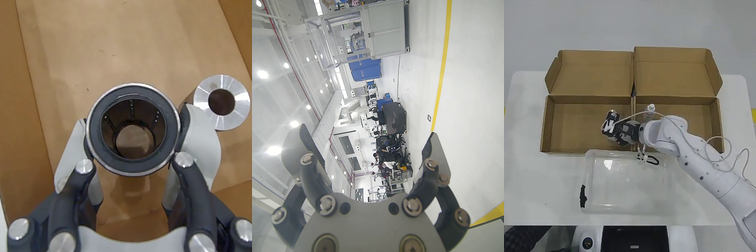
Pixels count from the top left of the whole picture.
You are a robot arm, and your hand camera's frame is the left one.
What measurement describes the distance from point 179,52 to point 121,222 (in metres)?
0.16

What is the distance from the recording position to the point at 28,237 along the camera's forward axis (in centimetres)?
6.9

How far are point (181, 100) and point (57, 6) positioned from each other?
157 millimetres

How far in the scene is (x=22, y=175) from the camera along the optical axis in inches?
5.14

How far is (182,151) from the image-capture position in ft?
0.30

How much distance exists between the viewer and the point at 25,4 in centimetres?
19.1

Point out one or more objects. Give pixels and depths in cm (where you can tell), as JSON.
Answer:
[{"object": "box floor", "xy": [116, 18], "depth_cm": 18.2}, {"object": "silver metal sleeve", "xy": [223, 101], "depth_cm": 12.3}, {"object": "black cylindrical bearing", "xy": [133, 107]}]

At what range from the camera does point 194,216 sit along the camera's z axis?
66 mm

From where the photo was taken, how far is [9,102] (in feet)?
0.46

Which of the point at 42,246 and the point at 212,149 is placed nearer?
the point at 42,246

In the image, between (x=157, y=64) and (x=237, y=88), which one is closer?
(x=237, y=88)

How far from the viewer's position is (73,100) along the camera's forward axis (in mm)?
177

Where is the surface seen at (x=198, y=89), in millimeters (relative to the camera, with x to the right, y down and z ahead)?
(47, -24, 119)

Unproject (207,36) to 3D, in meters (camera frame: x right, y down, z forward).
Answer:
(0.079, -0.088, 0.172)

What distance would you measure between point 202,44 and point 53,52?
0.477ft

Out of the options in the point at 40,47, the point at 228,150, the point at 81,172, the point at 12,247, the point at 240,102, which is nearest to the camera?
the point at 12,247

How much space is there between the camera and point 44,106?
7.01 inches

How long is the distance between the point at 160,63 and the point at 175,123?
0.305 ft
